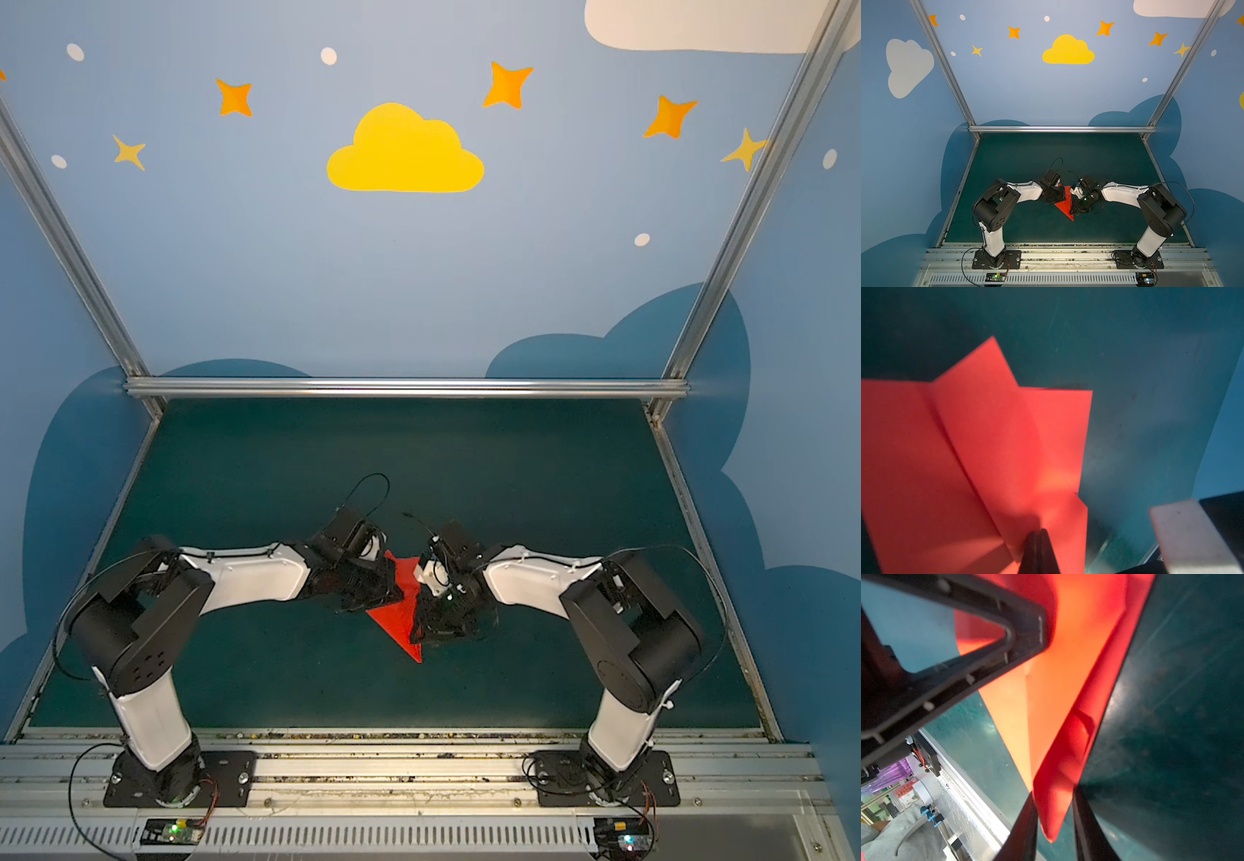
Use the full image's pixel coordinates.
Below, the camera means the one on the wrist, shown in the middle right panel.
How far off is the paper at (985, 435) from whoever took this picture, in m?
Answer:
0.060 m
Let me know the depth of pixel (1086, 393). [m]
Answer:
0.093 m
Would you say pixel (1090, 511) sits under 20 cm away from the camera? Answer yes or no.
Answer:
yes
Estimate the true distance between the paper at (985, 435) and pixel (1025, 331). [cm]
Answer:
4.1 cm
